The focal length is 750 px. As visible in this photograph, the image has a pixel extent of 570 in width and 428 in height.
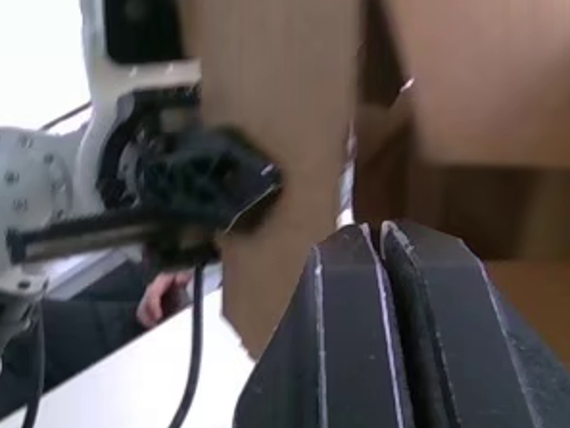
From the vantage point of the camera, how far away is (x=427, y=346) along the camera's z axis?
6.8 cm

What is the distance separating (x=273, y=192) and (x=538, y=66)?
0.068m

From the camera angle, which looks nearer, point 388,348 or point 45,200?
point 388,348

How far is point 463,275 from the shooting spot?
7.4cm

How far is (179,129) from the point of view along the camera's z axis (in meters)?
0.230

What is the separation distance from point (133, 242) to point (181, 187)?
0.034 m

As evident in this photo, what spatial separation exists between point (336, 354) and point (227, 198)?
12.1cm

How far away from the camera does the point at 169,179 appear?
8.23 inches

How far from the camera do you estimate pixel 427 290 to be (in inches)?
2.84

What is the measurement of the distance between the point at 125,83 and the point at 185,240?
2.16 inches

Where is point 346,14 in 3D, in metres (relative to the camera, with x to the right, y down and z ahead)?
(0.010, -0.033, 0.123)

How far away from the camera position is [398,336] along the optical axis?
68 mm

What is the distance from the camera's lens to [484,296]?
7.2 cm

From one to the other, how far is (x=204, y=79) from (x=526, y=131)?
0.391 feet

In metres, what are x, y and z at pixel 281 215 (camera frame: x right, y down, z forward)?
(0.000, 0.000, 0.168)

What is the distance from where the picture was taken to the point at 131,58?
0.237 metres

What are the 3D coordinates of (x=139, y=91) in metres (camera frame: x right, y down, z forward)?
(-0.046, -0.039, 0.241)

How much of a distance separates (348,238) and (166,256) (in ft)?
0.511

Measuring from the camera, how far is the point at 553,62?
5.04 inches

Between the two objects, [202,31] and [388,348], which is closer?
[388,348]
